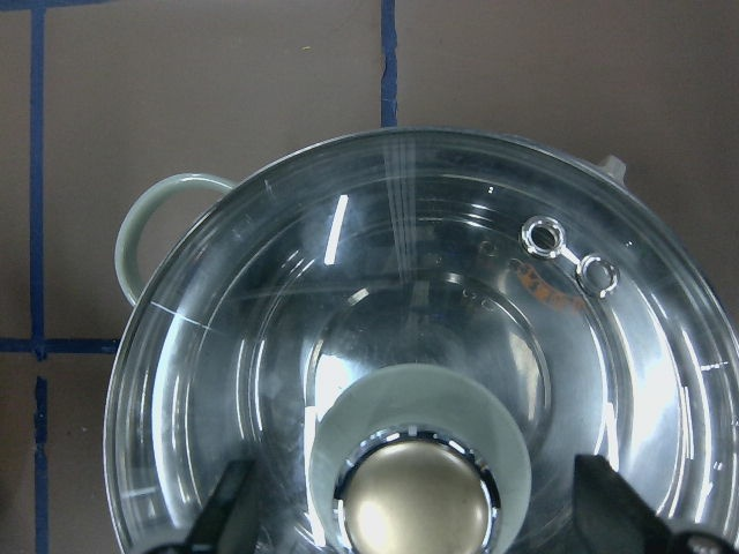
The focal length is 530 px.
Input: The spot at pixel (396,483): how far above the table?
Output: 19.6 centimetres
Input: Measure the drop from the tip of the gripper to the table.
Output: 17.6 centimetres
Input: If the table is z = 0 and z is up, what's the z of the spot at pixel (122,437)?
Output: 13.9 centimetres
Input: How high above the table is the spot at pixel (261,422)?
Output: 9.1 centimetres
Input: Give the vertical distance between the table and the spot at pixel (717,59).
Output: 0.0 centimetres
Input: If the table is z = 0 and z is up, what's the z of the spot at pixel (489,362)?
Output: 5.3 centimetres
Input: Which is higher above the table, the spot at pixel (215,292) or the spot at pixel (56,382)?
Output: The spot at pixel (215,292)
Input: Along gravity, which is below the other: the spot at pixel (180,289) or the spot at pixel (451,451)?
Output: The spot at pixel (180,289)
